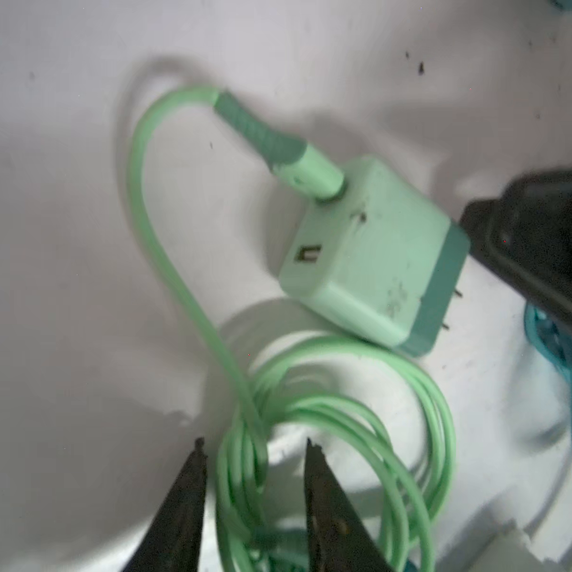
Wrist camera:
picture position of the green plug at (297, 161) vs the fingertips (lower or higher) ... higher
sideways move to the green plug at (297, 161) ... 1.3 cm to the right
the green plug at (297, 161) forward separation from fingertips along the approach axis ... 2.6 cm
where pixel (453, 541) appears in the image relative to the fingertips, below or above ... below
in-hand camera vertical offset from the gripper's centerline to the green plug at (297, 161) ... 7.6 cm up
